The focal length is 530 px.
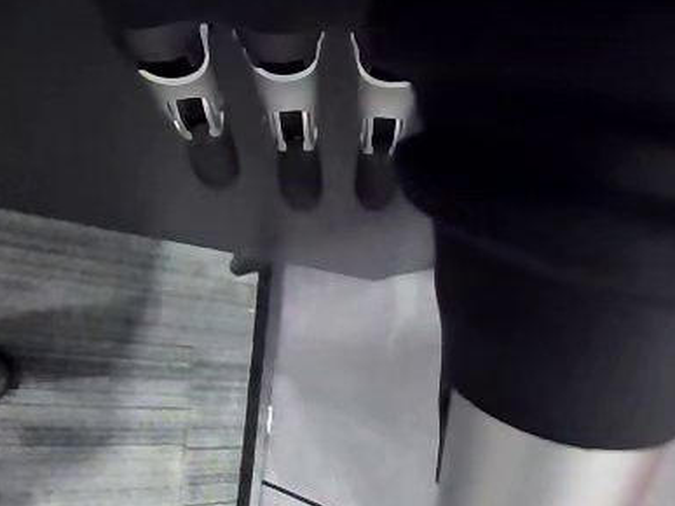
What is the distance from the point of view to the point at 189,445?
0.640 m

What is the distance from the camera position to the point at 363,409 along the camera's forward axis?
1.493 feet

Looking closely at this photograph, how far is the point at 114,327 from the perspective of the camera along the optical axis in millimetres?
623

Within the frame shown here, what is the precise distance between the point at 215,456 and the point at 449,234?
0.655 metres

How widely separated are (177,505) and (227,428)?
0.321 ft

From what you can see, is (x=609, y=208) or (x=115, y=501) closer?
(x=609, y=208)

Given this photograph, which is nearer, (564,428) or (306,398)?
(564,428)

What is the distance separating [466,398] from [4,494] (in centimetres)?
63.3

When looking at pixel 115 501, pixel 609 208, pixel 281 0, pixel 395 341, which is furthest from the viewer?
pixel 115 501

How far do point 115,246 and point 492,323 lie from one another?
0.628 metres

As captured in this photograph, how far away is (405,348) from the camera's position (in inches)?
16.62

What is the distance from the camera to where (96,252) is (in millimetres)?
624

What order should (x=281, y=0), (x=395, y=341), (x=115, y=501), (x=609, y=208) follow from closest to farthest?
(x=609, y=208) < (x=281, y=0) < (x=395, y=341) < (x=115, y=501)

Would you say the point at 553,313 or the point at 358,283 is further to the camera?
the point at 358,283

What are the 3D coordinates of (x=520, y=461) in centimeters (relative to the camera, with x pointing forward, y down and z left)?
(6.9, 2.9, -2.5)

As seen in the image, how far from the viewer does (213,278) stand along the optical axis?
68.3 centimetres

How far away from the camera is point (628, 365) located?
0.057 metres

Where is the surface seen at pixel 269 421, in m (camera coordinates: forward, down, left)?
(0.613, 0.195, 0.077)

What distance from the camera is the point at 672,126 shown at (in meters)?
0.046

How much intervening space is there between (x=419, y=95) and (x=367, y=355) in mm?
421

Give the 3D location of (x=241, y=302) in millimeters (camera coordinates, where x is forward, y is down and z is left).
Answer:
(694, 65, 121)

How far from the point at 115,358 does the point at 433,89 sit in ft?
2.058

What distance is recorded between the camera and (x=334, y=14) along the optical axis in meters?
0.072
